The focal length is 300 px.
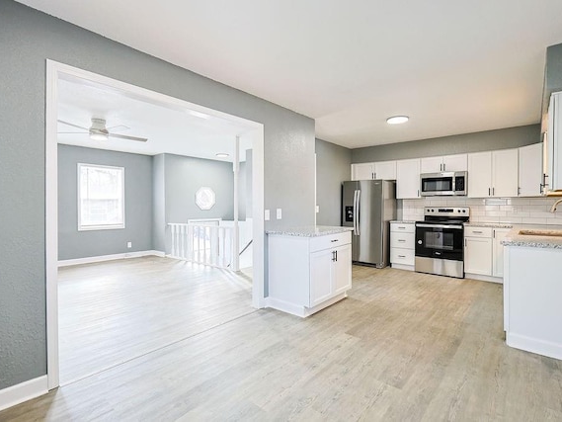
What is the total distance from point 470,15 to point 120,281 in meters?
5.48

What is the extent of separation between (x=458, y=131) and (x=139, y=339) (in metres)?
5.48

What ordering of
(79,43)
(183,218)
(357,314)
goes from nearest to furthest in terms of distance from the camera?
(79,43) < (357,314) < (183,218)

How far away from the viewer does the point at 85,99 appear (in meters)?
3.55

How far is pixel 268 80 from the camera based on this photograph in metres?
2.99

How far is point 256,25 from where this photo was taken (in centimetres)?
208

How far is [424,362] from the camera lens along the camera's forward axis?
7.47 feet

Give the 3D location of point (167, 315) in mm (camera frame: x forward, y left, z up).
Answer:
(3359, 1269, -1175)

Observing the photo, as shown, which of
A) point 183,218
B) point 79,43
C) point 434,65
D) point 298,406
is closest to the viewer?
point 298,406

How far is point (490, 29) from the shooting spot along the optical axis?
6.75 feet

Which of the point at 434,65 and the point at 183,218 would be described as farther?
the point at 183,218

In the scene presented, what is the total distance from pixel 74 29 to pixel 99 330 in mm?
2625

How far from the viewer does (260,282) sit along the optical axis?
3.53 meters

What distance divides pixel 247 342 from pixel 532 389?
210 cm

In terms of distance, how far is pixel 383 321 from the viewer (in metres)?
3.08

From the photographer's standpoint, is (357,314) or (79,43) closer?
(79,43)

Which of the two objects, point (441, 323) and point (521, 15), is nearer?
point (521, 15)

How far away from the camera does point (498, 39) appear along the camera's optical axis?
7.15ft

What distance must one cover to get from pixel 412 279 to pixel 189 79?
4315 mm

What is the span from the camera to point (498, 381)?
2.00 metres

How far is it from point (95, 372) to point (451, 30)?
3597mm

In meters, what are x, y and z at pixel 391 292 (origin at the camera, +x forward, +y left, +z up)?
(4.12, -1.56, -1.14)

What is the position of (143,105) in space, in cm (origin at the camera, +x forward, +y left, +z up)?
(374, 171, 132)
